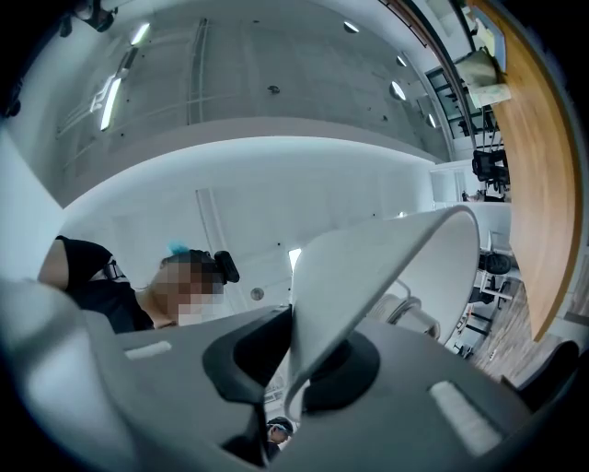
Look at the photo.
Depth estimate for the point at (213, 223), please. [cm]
around 189.5 cm
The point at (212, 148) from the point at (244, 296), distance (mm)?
around 2276 mm
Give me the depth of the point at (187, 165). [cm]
around 115.9 cm
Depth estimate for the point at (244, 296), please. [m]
around 2.296 m
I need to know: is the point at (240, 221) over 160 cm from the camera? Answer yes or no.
yes
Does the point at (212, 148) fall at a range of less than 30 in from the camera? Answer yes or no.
no
